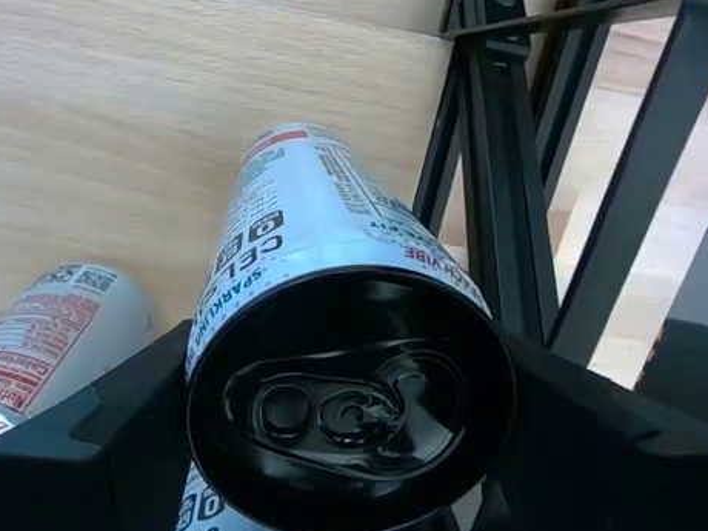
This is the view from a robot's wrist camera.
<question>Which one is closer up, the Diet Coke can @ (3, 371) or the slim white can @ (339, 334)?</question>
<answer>the slim white can</answer>
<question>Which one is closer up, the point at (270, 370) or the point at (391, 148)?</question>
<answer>the point at (270, 370)</answer>
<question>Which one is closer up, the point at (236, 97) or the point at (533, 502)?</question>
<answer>the point at (533, 502)</answer>
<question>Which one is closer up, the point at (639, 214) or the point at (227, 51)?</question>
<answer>the point at (639, 214)</answer>
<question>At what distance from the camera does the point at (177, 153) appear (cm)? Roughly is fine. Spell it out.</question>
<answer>twenty-one centimetres</answer>
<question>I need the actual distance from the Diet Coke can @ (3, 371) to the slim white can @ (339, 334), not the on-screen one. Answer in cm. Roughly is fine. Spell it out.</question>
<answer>twelve centimetres</answer>
